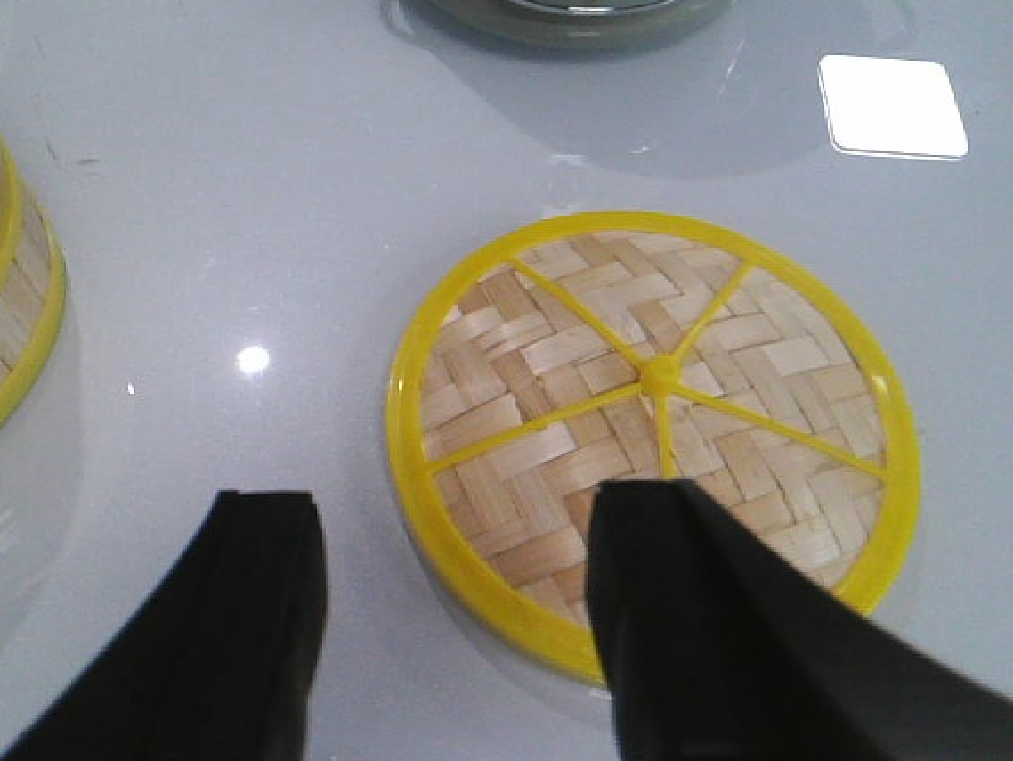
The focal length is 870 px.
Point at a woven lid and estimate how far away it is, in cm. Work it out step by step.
Position in the image: (599, 346)
Endpoints: (399, 495), (890, 368)
Size in pixels = √((890 - 399)² + (495 - 368)²) = 507 px
Actual size ≈ 21.9 cm
Depth = focal length · actual size / size in pixels = 870 · 21.9 / 507 = 37.6 cm
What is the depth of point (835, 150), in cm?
48.1
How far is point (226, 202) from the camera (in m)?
0.456
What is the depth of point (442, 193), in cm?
46.1
